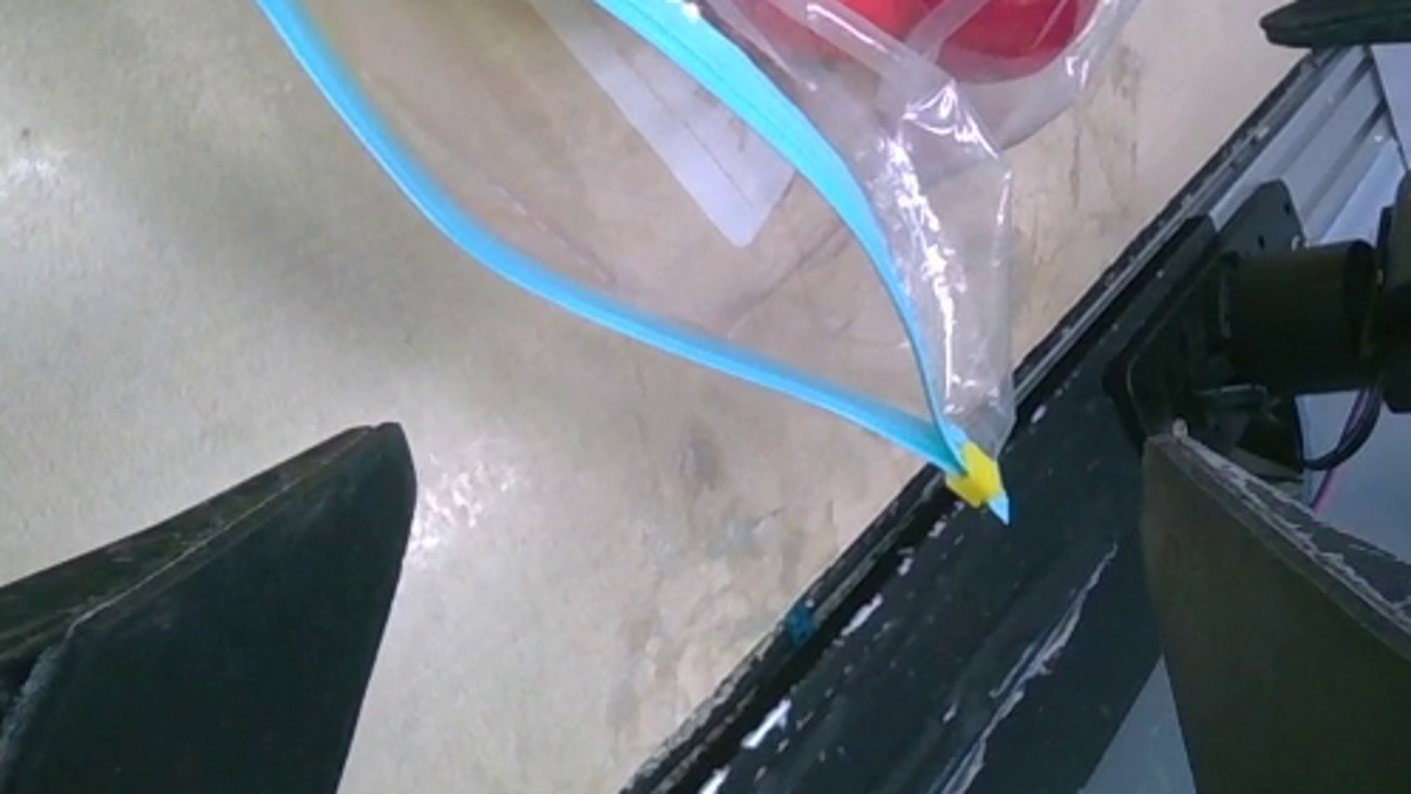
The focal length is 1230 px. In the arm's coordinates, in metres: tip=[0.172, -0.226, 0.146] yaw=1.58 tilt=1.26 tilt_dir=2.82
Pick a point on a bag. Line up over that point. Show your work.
Bag: at (749, 52)
Where the gripper would land: (293, 512)
Error right in the picture ~ 0.032 m
Error up in the picture ~ 0.078 m
Picture right, in the arm's axes = (cos(yaw), sin(yaw)) = (cos(1.58), sin(1.58)) = (-0.009, 1.000)
Picture up, in the arm's axes = (-sin(yaw), cos(yaw)) = (-1.000, -0.009)
Move = error right * picture right + error up * picture up = 0.032 * (-0.009, 1.000) + 0.078 * (-1.000, -0.009) = (-0.078, 0.031) m
New position = tip + move = (0.172, -0.226) + (-0.078, 0.031) = (0.094, -0.195) m
Distance to move = sqrt((-0.078)**2 + 0.031**2) = 0.084 m
Lined up to begin with (within 0.02 m)? 0.084 >= 0.02, so no
